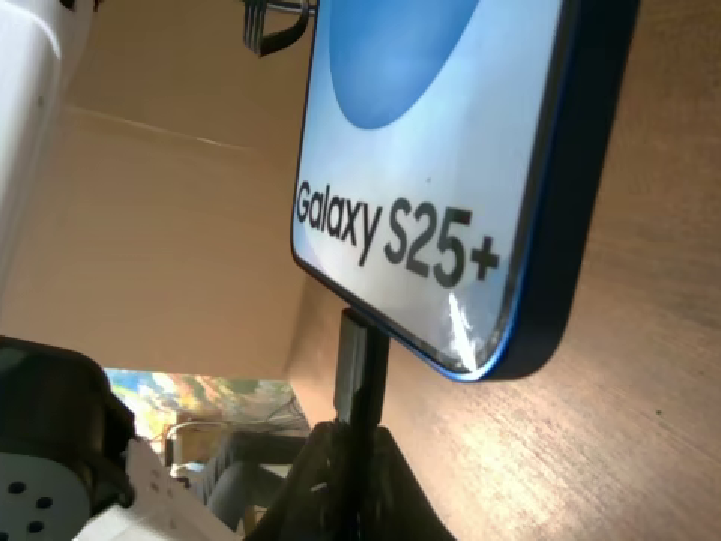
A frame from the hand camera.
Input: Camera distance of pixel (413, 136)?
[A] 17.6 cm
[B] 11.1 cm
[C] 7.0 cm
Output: [C]
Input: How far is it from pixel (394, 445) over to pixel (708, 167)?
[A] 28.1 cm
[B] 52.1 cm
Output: [A]
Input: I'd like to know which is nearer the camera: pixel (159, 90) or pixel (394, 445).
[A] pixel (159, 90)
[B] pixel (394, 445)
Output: [B]
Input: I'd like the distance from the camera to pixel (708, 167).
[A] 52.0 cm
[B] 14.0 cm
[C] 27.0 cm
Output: [C]
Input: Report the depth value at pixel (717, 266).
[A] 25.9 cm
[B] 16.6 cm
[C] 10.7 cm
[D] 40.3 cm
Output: [A]
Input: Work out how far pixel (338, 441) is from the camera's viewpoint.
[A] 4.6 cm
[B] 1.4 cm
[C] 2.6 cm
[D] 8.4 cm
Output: [D]
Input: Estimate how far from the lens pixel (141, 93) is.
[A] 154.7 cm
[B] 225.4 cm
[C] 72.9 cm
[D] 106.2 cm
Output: [C]
